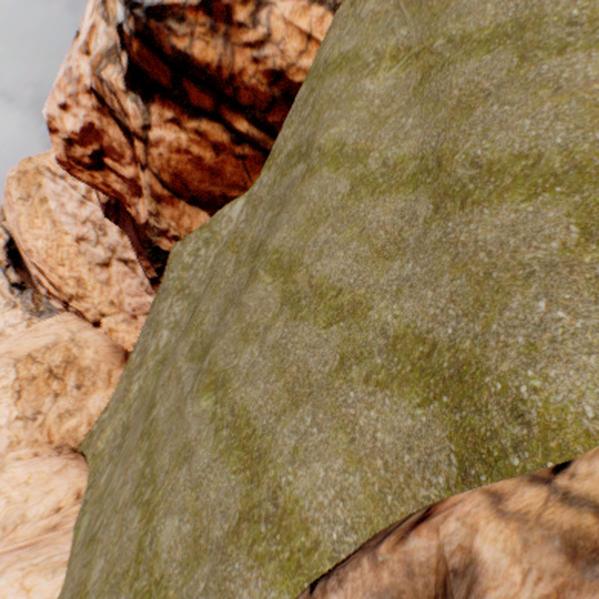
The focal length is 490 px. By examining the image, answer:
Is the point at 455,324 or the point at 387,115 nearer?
the point at 455,324

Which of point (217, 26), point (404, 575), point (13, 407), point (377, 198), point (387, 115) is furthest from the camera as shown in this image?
point (13, 407)

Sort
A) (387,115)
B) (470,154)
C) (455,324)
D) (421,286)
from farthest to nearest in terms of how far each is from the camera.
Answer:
(387,115), (470,154), (421,286), (455,324)

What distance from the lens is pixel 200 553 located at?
8.64m

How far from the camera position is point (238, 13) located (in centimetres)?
2042

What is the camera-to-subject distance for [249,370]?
35.4 feet

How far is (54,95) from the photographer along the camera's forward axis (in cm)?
3128

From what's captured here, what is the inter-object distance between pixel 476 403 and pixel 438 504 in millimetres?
1241

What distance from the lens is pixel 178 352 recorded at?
17919 millimetres

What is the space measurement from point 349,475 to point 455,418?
1.85 meters

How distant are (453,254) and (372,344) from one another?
6.39 ft

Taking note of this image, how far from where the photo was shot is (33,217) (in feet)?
233

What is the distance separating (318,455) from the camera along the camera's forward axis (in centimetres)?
744

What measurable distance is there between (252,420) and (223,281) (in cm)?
828

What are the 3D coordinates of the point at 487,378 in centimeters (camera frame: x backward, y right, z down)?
(-552, 223, 94)

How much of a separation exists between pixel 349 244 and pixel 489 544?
6.99 m

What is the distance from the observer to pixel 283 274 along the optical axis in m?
11.7

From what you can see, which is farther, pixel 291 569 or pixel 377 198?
pixel 377 198

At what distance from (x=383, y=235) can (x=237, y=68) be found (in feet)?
51.3

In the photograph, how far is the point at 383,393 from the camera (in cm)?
711

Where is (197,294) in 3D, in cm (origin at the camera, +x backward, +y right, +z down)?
(-2472, -476, -22)

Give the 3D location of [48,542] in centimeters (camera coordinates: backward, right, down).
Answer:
(-2059, -966, 960)

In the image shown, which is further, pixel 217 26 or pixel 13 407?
pixel 13 407
